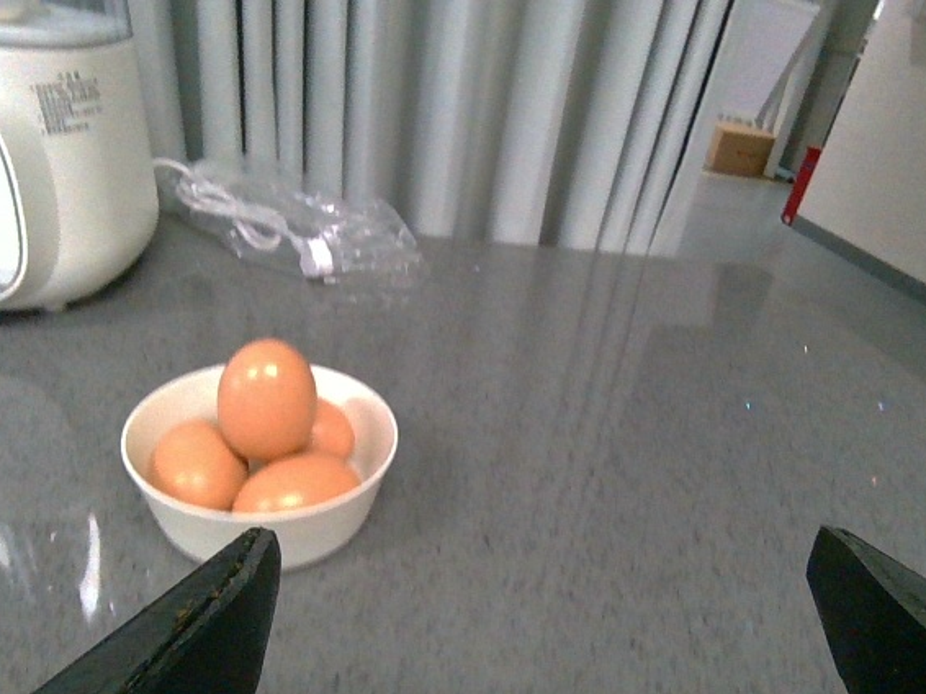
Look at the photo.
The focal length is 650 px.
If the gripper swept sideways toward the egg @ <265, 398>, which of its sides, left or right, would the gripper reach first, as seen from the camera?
right
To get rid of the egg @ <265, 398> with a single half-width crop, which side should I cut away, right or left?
left
